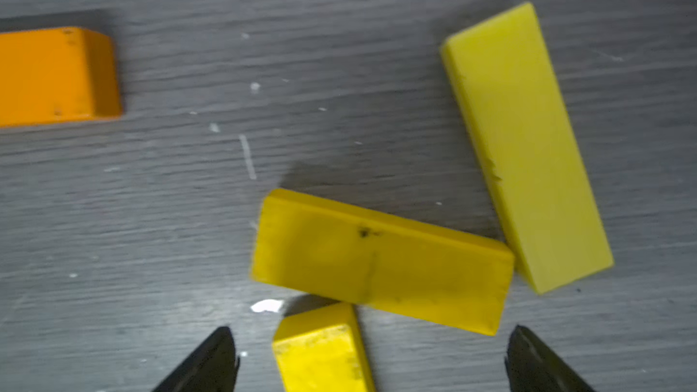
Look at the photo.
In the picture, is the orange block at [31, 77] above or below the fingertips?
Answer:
Above
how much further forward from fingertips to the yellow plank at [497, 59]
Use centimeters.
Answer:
4.6 cm
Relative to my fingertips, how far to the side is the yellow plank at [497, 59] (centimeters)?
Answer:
Right: 3.7 cm
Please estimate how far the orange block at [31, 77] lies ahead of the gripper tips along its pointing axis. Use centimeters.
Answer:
4.5 cm
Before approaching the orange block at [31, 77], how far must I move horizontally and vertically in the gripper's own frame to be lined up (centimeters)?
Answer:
Left: 11.9 cm, up: 6.1 cm
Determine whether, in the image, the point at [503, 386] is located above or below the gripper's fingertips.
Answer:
Below
